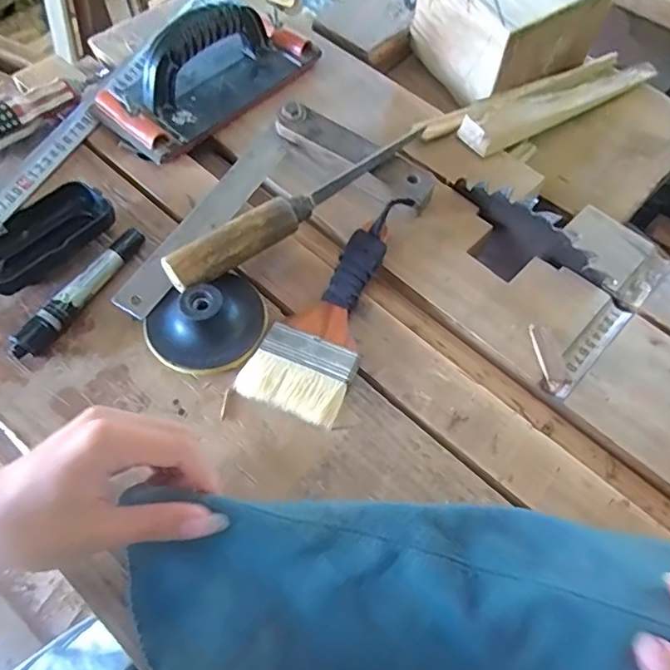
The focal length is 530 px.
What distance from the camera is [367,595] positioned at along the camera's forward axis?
28.8 centimetres

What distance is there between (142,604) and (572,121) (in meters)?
0.61

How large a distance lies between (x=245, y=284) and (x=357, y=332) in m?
0.10

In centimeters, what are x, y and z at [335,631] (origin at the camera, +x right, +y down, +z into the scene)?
(0.0, 16.7, 28.8)

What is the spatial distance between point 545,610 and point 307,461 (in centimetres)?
17.3

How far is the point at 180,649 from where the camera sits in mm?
303

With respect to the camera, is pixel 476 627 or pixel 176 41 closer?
pixel 476 627

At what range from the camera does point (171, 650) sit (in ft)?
0.99

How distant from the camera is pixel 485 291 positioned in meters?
0.44

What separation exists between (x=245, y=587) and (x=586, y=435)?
26.8cm

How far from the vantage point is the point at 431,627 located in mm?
278

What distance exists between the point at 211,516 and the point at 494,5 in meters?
0.53

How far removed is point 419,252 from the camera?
1.525ft

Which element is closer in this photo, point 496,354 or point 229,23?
point 496,354

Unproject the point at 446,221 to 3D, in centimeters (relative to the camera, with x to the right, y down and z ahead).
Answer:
(10.1, -10.1, 48.4)

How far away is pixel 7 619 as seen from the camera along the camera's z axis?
3.668 feet

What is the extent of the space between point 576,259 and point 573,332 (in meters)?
0.07

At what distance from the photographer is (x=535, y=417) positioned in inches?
15.88

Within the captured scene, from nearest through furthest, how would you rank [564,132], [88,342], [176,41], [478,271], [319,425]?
[319,425] → [88,342] → [478,271] → [176,41] → [564,132]

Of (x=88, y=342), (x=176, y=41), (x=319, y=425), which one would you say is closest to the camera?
(x=319, y=425)

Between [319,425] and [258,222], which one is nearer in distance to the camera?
[319,425]

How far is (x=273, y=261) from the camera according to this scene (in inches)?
17.95

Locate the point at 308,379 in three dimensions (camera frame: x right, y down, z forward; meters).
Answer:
(-0.018, 0.033, 0.382)
